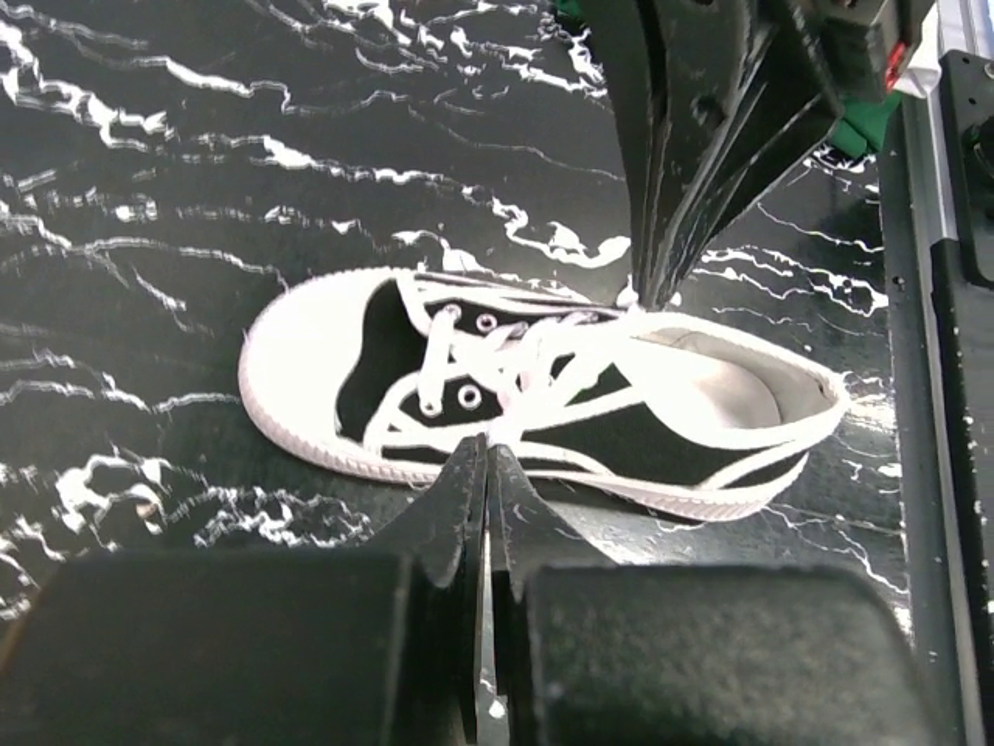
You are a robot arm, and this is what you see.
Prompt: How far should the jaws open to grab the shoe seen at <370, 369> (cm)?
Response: ~7.5 cm

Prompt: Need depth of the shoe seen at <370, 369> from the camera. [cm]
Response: ~24.8 cm

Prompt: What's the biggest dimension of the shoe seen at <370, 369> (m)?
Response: ~0.231 m

